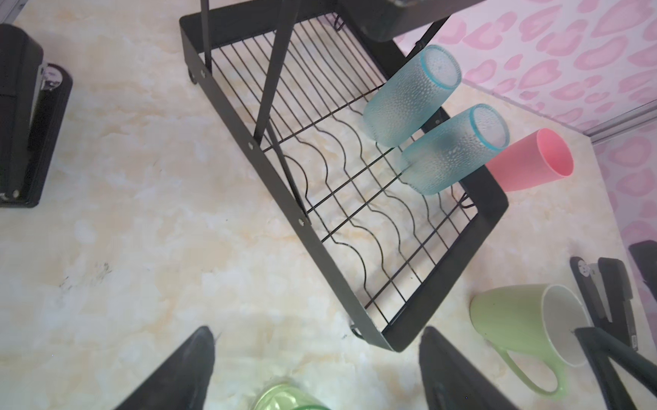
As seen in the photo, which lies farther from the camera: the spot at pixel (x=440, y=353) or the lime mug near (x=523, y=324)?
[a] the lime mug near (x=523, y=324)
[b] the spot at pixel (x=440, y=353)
a

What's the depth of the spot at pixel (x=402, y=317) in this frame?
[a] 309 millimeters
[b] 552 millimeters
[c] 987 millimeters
a

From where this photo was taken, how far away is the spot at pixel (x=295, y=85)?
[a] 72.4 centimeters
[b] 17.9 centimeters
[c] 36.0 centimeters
c

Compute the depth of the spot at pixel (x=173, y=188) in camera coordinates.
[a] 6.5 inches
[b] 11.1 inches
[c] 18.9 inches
b

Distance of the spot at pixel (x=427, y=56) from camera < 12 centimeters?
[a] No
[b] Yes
a

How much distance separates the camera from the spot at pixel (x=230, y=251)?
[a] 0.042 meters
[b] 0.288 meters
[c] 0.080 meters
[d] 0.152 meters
b

